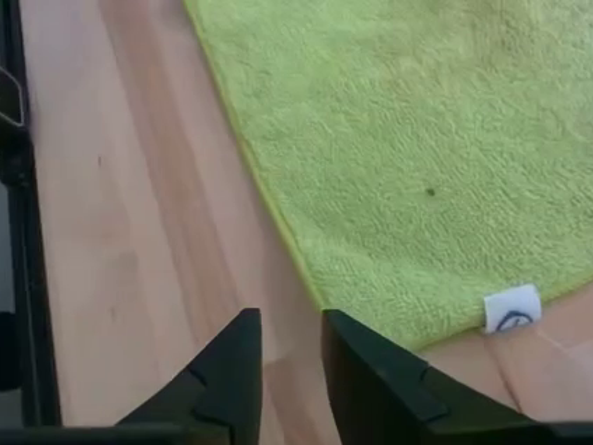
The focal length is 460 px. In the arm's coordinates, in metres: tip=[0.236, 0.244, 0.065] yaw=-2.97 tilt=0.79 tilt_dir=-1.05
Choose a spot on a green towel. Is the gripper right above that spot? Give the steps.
Green towel: pixel (472, 132)
Where the gripper would land: (353, 365)
Offset right in the image ≈ 0.059 m
Offset up in the image ≈ 0.097 m
Image right, in the arm's axes = (cos(yaw), sin(yaw)) = (cos(-2.97), sin(-2.97)) = (-0.985, -0.171)
Image up, in the arm's axes = (-sin(yaw), cos(yaw)) = (0.171, -0.985)
Move = offset right · image right + offset up · image up = 0.059 · (-0.985, -0.171) + 0.097 · (0.171, -0.985) = (-0.042, -0.106) m
Goal = tip + move = (0.236, 0.244) + (-0.042, -0.106) = (0.194, 0.138) m
Length of the move = √((-0.042)² + (-0.106)²) = 0.114 m
Lined up (within 0.02 m)? 0.114 ≥ 0.02, so no
